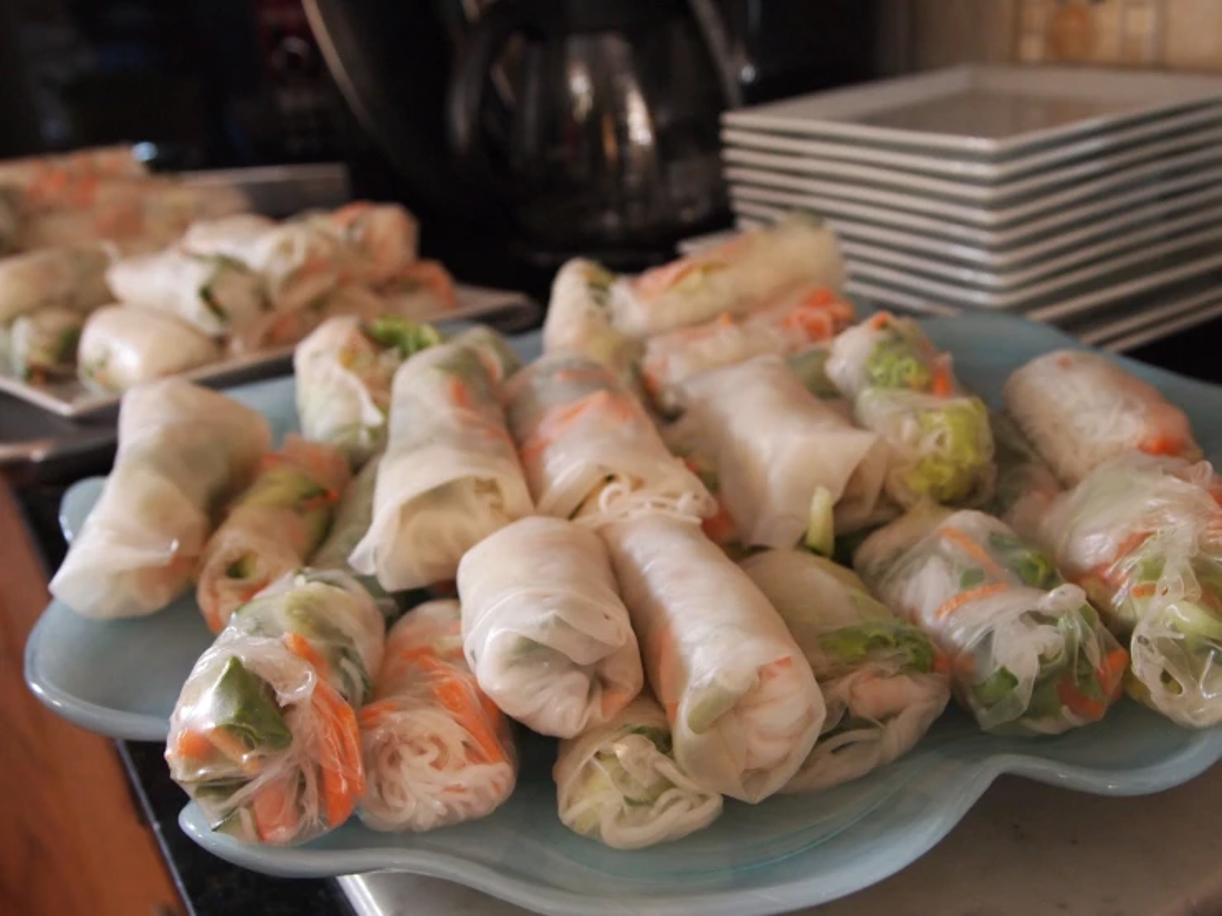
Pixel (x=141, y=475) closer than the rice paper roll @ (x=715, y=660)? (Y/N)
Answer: N
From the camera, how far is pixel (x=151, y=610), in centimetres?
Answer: The distance from the camera to pixel (x=151, y=610) is 59.3 cm.
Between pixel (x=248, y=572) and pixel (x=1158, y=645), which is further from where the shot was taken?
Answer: Between pixel (x=1158, y=645) and pixel (x=248, y=572), the object deeper in the scene is pixel (x=248, y=572).
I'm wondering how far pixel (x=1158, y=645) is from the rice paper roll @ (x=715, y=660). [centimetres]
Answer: The distance of the rice paper roll @ (x=715, y=660) from pixel (x=1158, y=645) is about 11.9 cm.
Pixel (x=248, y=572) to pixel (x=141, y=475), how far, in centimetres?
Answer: In the real scene, pixel (x=248, y=572) and pixel (x=141, y=475) are separated by 6.2 cm, point to point.
